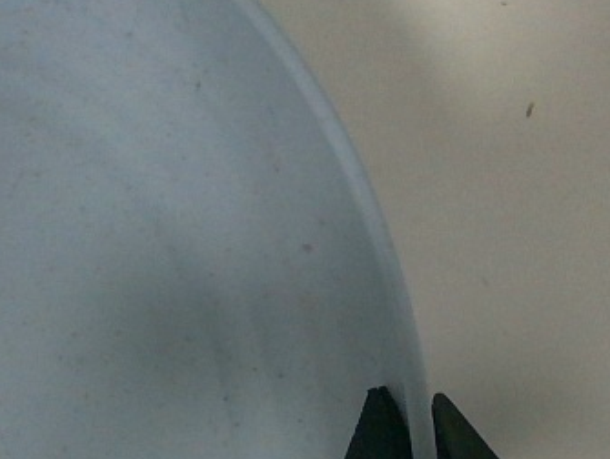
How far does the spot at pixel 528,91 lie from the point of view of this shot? 13.1 cm.
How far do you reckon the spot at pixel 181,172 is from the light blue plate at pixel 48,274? About 2.9 cm apart.
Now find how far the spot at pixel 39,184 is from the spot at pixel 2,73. I get 2.2 cm.
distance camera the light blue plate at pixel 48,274 I'd estimate 12.4 cm.
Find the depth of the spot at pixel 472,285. About 12.7 cm.
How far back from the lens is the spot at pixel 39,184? Close to 12.6 cm.
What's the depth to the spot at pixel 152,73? I'd say 12.1 cm.
